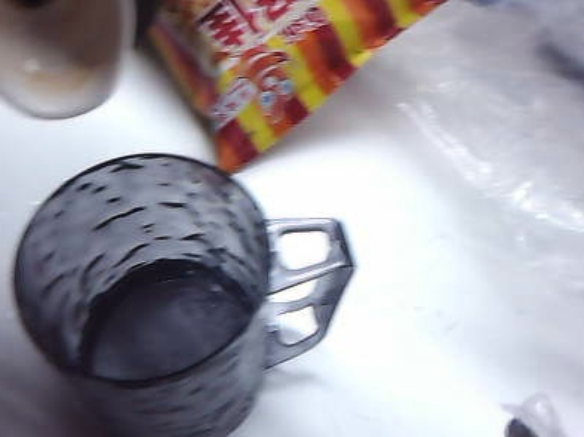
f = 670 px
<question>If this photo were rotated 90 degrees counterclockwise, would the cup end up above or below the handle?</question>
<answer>below</answer>
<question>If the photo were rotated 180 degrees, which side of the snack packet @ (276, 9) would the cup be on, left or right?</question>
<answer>right</answer>
